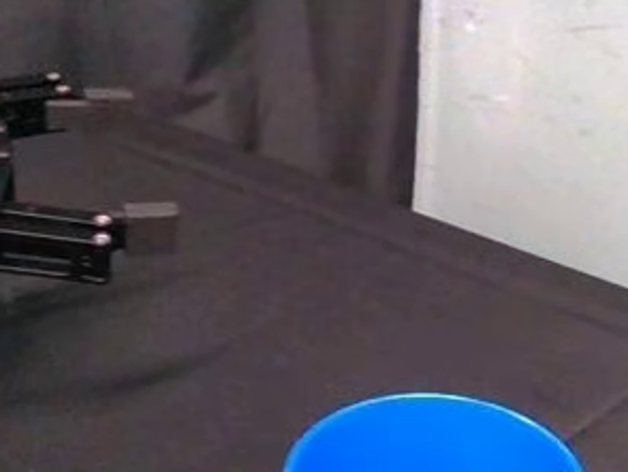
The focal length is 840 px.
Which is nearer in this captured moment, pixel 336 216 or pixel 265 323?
pixel 265 323

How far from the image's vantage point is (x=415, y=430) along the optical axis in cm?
20.4

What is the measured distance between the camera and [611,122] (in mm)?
742

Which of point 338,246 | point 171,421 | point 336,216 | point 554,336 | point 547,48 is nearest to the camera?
point 171,421

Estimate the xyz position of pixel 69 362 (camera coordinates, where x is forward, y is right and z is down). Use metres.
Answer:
(0.381, -0.109, 0.057)

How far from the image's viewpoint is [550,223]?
2.687 ft

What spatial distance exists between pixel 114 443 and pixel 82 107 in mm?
134

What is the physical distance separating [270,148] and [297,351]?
511mm

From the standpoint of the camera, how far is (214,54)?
2.731 feet

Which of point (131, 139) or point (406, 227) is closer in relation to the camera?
point (406, 227)

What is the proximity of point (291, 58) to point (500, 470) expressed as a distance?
27.56 inches

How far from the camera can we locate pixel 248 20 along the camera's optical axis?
835 millimetres

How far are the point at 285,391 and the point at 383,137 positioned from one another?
0.55 m

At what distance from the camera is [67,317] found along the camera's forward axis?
422 mm

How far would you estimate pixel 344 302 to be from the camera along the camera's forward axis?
432 millimetres

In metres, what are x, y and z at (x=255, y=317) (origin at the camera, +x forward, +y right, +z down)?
(0.419, -0.029, 0.041)

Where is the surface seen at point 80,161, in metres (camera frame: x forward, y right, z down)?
(0.663, -0.177, -0.056)

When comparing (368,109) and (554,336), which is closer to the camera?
(554,336)

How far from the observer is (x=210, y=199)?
58.2cm

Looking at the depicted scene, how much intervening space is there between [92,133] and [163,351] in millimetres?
394

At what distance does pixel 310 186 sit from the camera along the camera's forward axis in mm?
605

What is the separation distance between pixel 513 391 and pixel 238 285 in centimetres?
16.7

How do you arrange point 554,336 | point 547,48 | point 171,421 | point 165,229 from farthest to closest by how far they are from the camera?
point 547,48
point 554,336
point 171,421
point 165,229
